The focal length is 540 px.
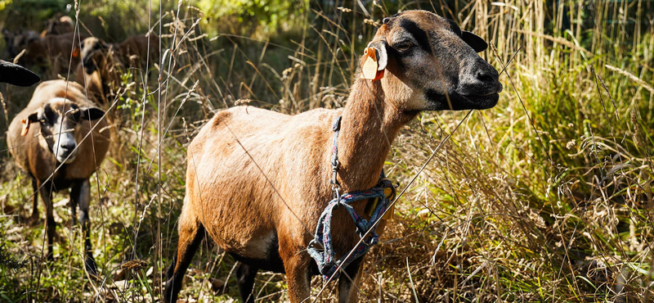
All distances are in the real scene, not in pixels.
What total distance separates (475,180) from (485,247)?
15.8 inches

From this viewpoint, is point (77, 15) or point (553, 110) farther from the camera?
point (553, 110)

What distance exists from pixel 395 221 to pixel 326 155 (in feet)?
3.78

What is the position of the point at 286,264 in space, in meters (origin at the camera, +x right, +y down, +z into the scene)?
(-0.19, 0.51, 2.47)

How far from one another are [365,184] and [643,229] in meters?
1.74

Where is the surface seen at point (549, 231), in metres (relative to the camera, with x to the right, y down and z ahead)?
(1.34, 0.48, 3.25)

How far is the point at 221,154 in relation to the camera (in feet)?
9.71

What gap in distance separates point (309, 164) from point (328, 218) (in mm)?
271

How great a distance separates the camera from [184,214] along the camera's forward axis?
3.30 m

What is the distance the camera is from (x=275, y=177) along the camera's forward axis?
257cm

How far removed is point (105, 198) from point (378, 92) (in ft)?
13.1

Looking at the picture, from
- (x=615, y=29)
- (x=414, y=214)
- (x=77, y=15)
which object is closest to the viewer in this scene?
(x=77, y=15)

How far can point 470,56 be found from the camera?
2.11 meters

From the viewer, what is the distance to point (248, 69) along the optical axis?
286 inches

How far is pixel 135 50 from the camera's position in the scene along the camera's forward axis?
7.46 m

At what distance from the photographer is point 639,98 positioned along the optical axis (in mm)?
4340

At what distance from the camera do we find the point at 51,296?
3551 mm

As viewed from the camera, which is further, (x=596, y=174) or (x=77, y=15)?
(x=596, y=174)

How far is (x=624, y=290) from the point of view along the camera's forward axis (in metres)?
2.68

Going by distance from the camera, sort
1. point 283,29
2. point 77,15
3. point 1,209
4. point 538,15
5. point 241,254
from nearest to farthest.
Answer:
point 77,15 < point 241,254 < point 538,15 < point 1,209 < point 283,29

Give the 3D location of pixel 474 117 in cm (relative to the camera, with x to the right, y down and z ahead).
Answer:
(117, -27, 427)

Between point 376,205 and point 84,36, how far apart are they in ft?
27.8

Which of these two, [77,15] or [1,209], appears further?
[1,209]
